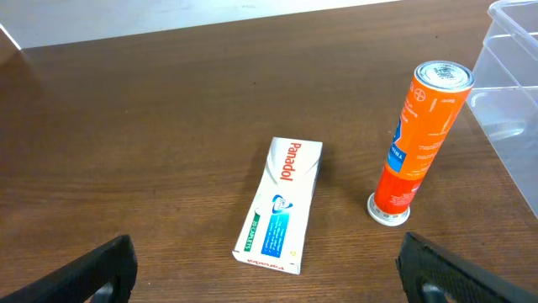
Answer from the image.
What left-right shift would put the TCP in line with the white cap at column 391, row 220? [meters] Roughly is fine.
right 0.10
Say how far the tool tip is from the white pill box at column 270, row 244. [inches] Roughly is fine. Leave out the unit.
4
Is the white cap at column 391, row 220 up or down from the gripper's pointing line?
down
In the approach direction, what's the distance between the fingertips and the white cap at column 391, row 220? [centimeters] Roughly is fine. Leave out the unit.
11
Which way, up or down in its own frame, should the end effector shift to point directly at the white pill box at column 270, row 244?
down
